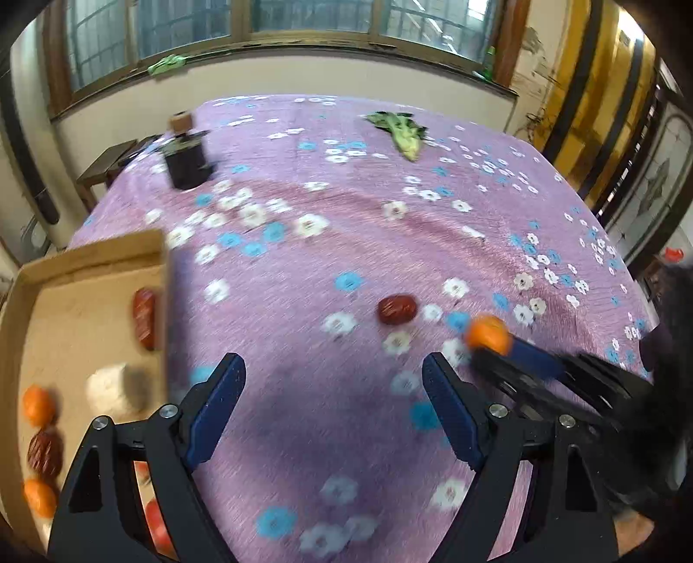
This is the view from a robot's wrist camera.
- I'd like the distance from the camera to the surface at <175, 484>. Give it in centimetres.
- 4.3 centimetres
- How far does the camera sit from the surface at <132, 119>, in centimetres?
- 92.9 centimetres
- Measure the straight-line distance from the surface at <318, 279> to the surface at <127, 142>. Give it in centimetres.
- 161.0 centimetres
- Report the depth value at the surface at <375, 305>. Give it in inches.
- 7.9 inches
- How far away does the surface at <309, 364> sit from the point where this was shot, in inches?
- 6.7 inches
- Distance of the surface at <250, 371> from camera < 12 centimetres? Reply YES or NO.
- NO
